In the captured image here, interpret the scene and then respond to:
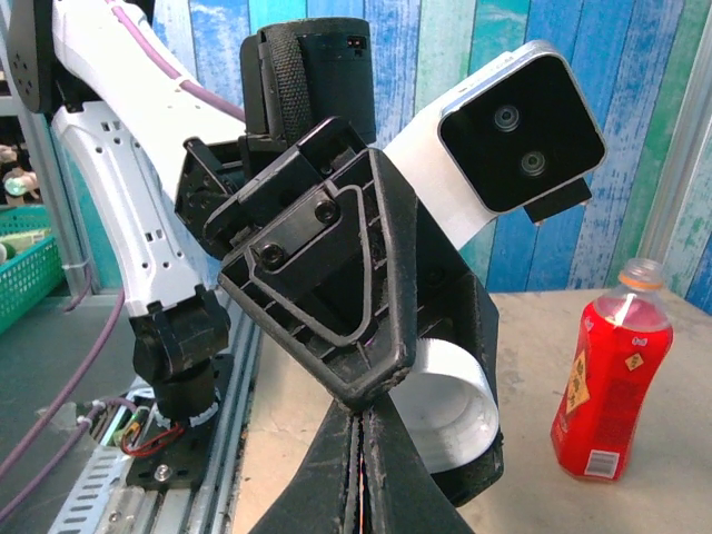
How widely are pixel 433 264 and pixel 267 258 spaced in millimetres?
59

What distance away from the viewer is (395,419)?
0.250ft

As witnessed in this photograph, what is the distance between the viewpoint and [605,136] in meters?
0.726

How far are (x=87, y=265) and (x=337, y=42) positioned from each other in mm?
731

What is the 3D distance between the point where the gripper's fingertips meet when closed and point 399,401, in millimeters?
17

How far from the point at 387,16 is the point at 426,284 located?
0.586 m

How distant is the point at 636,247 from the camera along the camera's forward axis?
824 mm

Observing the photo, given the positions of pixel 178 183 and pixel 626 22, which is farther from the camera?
pixel 626 22

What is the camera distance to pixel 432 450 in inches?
4.48

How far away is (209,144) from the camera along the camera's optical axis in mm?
276

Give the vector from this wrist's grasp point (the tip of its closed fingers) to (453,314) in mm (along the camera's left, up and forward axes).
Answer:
(-33, 15, 61)

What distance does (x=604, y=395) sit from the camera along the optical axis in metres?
0.372

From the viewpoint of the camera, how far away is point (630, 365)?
1.159 feet

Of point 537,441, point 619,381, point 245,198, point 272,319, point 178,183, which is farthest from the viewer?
point 537,441

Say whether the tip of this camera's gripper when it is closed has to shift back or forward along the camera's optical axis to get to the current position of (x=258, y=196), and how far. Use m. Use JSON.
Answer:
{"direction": "forward", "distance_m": 0.052}

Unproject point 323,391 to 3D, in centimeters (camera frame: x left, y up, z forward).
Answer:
(4.0, -15.4, 53.0)

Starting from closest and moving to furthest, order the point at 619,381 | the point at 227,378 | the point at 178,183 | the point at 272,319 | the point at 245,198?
the point at 272,319 → the point at 245,198 → the point at 178,183 → the point at 619,381 → the point at 227,378

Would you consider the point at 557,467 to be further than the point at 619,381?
Yes

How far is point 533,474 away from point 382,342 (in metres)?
0.421

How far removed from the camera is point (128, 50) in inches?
12.01

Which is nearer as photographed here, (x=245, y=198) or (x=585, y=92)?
(x=245, y=198)

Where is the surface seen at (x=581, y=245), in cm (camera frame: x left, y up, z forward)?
(-42.0, 3.6, 81.0)

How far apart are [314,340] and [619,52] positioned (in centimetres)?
78.6

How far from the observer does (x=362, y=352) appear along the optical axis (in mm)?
88

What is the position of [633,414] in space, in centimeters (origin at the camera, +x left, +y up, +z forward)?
(-24.2, -13.0, 37.6)

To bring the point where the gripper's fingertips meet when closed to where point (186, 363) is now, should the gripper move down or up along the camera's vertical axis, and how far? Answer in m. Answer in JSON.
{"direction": "down", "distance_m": 0.062}

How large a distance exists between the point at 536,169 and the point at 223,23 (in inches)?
23.78
